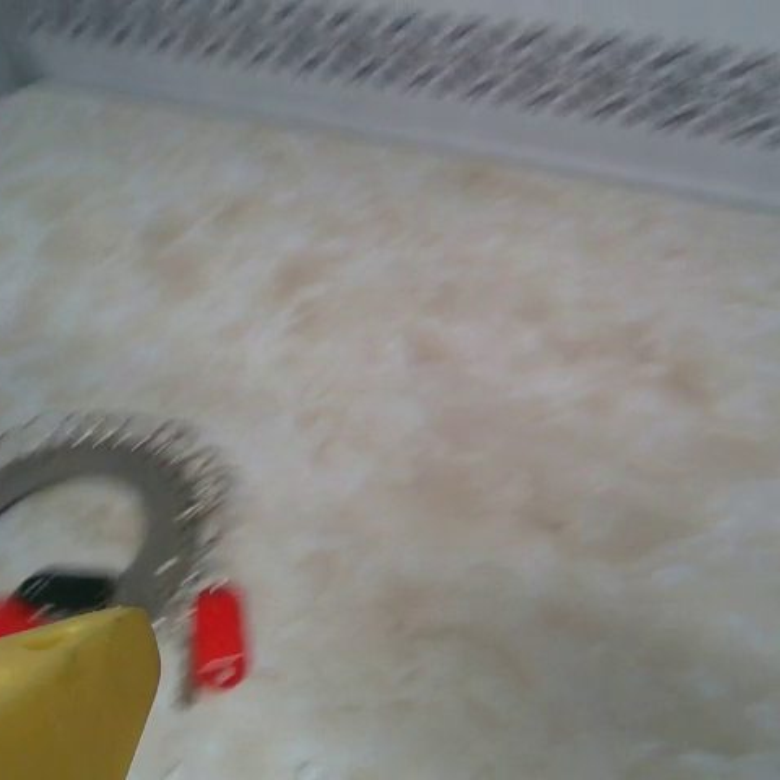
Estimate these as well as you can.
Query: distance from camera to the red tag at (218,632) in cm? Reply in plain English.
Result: About 27.8 cm.
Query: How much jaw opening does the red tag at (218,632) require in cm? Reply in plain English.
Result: Around 2.2 cm, I'd say.
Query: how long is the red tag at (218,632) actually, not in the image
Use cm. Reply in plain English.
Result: 4.6 cm or so.
